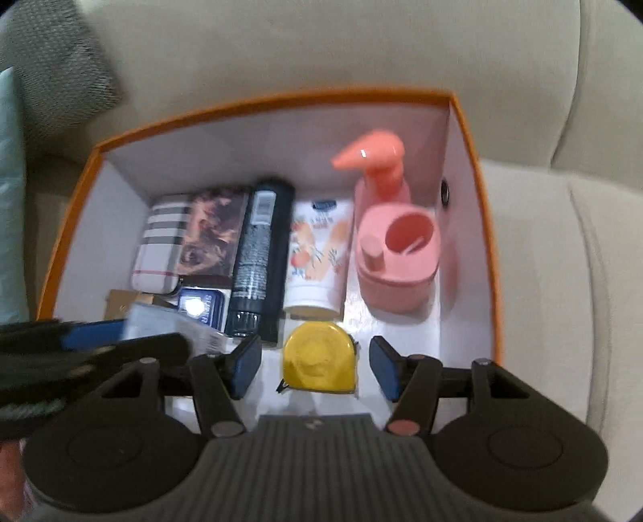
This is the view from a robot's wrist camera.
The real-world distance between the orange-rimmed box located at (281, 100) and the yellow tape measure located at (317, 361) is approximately eighteen centimetres.
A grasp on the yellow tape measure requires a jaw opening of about five centimetres.
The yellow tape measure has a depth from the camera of twenty centimetres.
